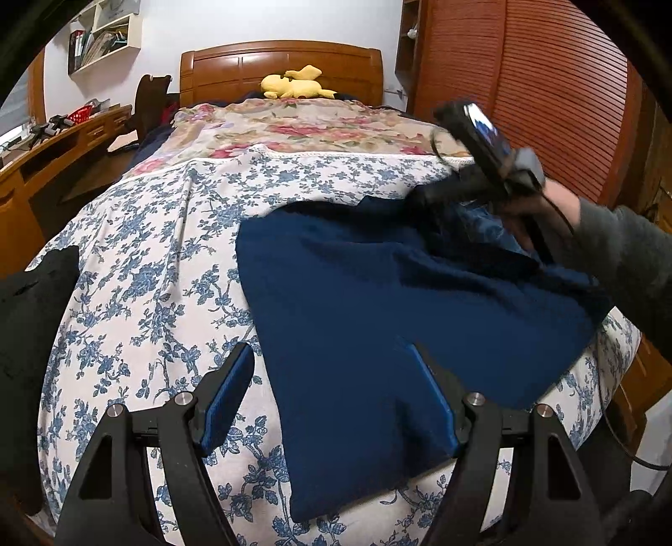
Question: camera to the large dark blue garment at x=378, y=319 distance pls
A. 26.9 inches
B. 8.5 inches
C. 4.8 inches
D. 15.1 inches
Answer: B

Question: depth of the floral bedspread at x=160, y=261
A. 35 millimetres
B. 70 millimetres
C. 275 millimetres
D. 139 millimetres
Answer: C

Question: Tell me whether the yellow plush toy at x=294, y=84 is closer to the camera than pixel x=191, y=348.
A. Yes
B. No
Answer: B

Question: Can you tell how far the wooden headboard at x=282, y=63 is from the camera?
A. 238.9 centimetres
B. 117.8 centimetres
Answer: B

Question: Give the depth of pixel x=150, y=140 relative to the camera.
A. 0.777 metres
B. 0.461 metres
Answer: A

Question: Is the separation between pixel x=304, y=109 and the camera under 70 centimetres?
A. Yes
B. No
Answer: B

